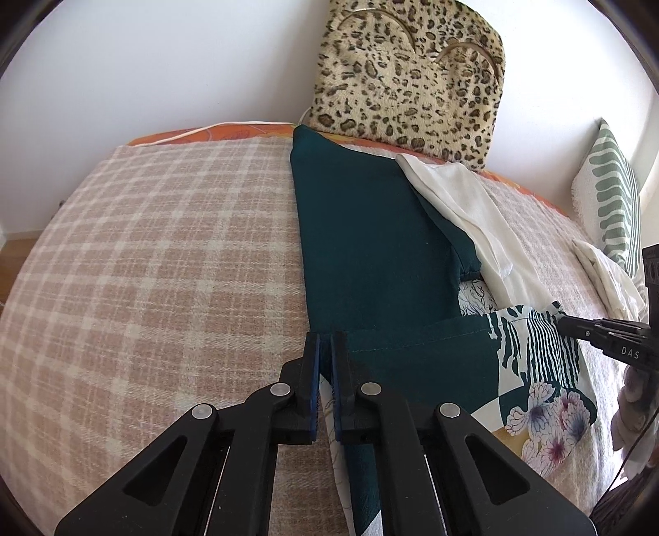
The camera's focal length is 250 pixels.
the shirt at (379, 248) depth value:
19.5 cm
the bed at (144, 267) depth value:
15.9 cm
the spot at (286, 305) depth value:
15.9 cm
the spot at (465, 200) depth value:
28.3 cm
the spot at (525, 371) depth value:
12.7 cm
